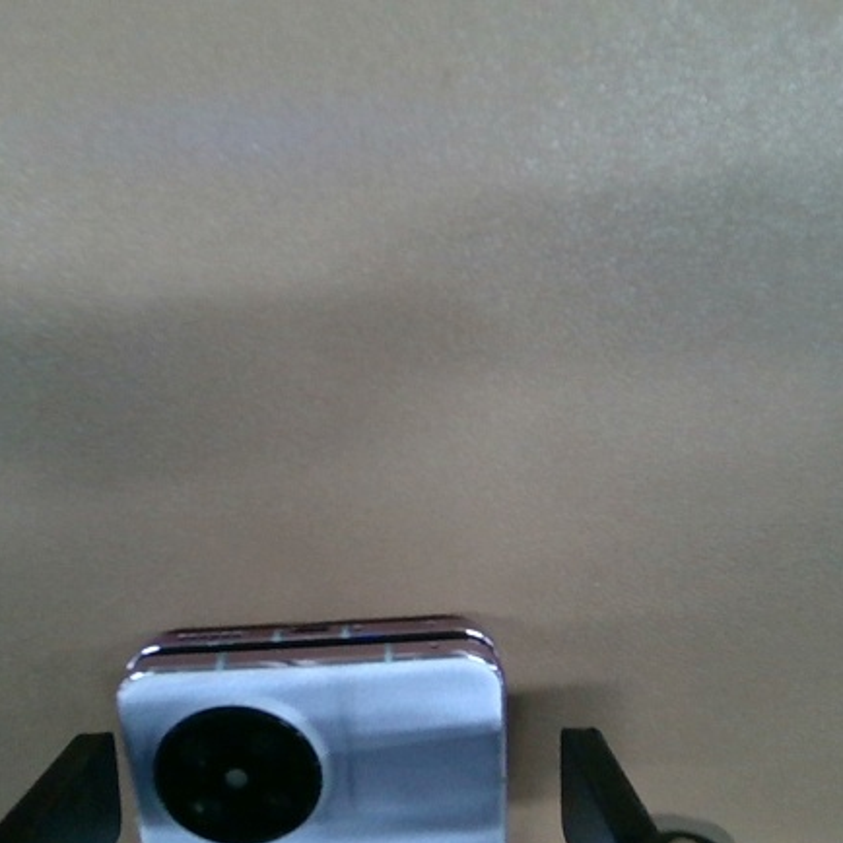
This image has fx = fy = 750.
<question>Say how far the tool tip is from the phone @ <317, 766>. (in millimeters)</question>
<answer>25 mm</answer>
